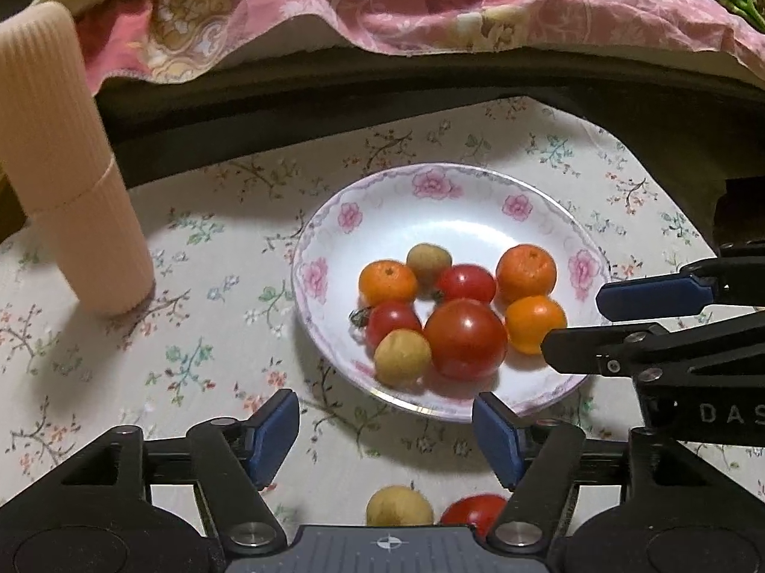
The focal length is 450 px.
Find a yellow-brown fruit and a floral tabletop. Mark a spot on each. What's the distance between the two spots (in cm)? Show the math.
Yellow-brown fruit: pixel (402, 357), depth ≈ 19.6 cm
Floral tabletop: pixel (106, 372), depth ≈ 22.3 cm
Difference in the image plane ≈ 17.0 cm
Depth difference = 22.3 - 19.6 = 2.7 cm
Distance = √(difference in the image plane² + depth difference²) = √(17.0² + 2.7²) = 17.2 cm
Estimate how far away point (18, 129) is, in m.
0.137
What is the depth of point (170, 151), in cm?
29.5
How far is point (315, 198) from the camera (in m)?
0.320
